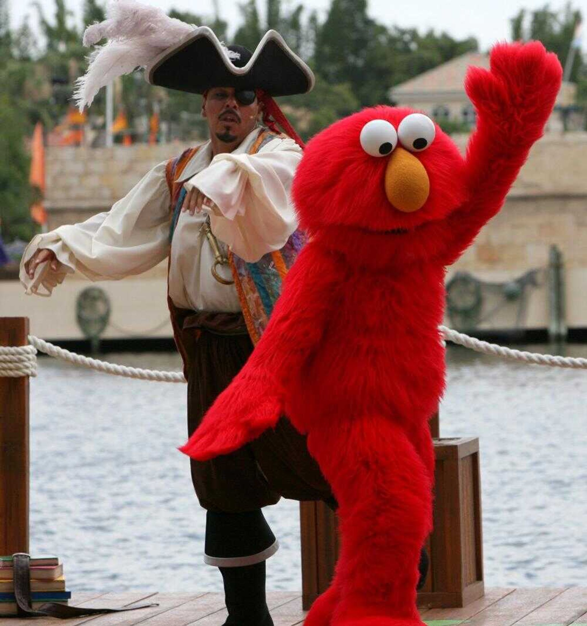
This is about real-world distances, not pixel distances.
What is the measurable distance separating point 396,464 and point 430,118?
2.71ft

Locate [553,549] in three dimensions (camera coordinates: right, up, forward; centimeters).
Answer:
(132, -120, 1386)

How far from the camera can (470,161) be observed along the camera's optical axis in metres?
5.94

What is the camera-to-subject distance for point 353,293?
590 cm

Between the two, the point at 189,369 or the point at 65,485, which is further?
the point at 65,485

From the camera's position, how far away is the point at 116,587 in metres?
12.2

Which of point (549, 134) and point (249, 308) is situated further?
point (549, 134)

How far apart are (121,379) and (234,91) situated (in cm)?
3842

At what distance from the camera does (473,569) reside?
25.7 feet

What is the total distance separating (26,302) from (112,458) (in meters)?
28.5

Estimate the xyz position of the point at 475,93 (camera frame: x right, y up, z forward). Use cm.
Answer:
(39, 47, 586)

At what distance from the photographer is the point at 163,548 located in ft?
47.1

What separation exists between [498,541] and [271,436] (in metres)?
8.25

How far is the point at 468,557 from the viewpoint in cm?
775

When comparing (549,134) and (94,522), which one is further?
(549,134)

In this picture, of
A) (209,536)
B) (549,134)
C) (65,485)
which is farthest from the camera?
(549,134)

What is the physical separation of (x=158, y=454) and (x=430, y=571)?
1713 centimetres

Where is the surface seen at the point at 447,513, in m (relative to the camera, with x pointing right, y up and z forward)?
(0.43, -0.55, 7.55)

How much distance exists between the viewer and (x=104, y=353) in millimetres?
51750

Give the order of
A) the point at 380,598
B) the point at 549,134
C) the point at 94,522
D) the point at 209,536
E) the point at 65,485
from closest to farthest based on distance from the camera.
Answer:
the point at 380,598 < the point at 209,536 < the point at 94,522 < the point at 65,485 < the point at 549,134

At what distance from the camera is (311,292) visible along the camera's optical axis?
19.2ft

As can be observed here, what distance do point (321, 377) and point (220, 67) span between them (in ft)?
3.68

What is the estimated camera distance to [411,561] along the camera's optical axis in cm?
569
